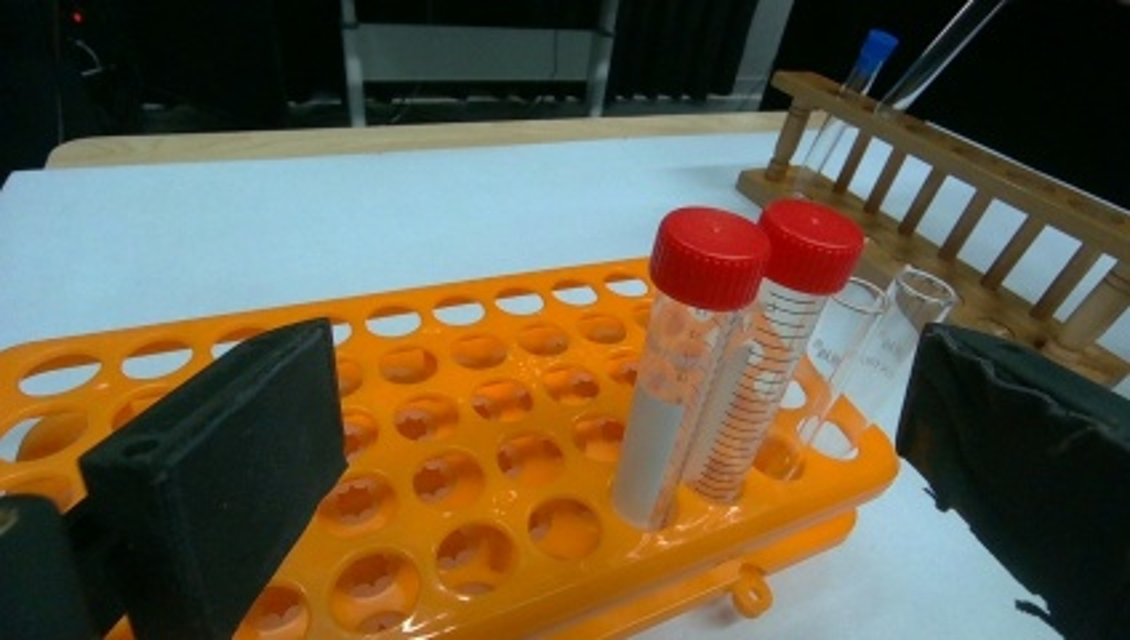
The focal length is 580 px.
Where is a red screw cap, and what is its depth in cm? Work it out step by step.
Position in the image: (712, 246)
Edge pixels: (658, 241), (761, 275)
Size in the image = sqrt((761 - 658)**2 + (275 - 241)**2) = 108 px
Actual size ~ 1.9 cm
Depth = focal length * actual size / size in the image = 580 * 1.9 / 108 = 10.2 cm
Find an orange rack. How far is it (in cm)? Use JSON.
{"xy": [467, 542], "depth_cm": 13.9}
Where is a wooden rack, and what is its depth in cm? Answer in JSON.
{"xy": [1056, 206], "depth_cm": 25.6}
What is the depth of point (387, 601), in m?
0.124
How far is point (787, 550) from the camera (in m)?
0.175
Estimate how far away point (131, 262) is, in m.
0.274
